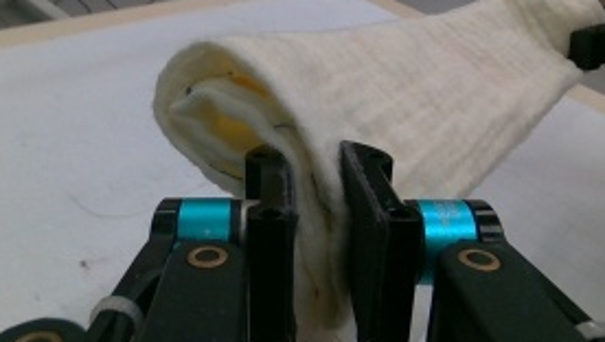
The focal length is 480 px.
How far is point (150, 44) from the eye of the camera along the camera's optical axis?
432mm

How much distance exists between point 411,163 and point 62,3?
83.29 inches

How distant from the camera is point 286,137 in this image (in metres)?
0.10

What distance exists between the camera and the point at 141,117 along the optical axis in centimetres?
34.2

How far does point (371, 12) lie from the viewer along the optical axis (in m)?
0.63

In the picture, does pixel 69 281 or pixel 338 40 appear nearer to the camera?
pixel 338 40

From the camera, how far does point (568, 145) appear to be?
0.44 metres

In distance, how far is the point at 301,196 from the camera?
0.315 ft

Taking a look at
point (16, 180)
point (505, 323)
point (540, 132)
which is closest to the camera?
point (505, 323)

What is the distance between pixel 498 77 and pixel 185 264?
0.619 ft

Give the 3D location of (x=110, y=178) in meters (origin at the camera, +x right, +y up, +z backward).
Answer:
(-0.119, -0.005, -0.287)

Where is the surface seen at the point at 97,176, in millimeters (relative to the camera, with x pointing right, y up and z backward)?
(-128, -3, -287)

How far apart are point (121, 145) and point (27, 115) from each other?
74 mm

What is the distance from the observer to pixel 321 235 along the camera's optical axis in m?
0.10

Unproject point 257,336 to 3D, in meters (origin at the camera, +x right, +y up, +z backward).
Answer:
(-0.008, -0.028, -0.080)

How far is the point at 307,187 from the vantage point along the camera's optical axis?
0.318 feet

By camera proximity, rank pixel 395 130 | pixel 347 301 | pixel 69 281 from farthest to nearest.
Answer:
pixel 69 281 → pixel 395 130 → pixel 347 301

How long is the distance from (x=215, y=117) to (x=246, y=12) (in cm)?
48.0

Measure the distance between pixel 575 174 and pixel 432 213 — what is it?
0.38 m

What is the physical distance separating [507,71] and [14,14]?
199.8cm

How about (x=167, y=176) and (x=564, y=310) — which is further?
(x=167, y=176)

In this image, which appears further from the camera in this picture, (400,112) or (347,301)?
(400,112)

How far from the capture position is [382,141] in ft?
0.42
